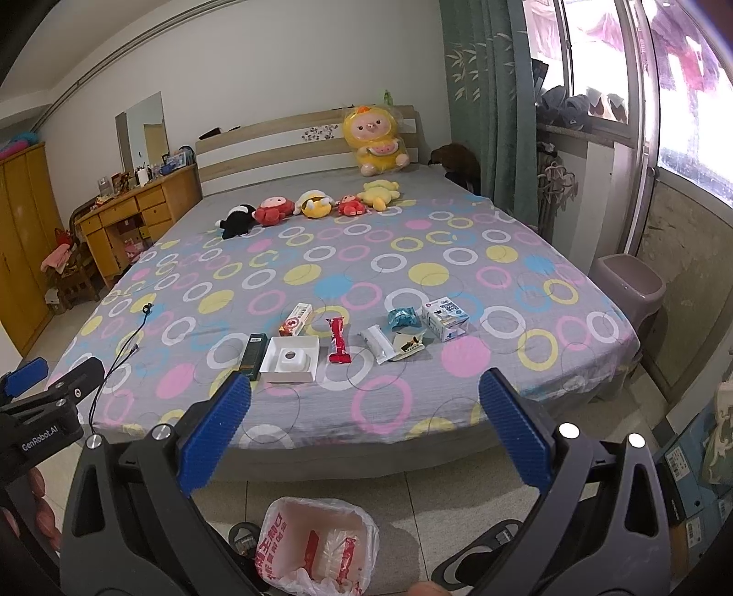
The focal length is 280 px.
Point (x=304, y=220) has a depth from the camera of one hundred twenty centimetres.
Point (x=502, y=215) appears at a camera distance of one hundred three centimetres.
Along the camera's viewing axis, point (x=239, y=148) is one hundred eighty-three centimetres out.
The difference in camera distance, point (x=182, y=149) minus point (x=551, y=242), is thirty-six centimetres.
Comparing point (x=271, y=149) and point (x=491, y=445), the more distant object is point (x=271, y=149).
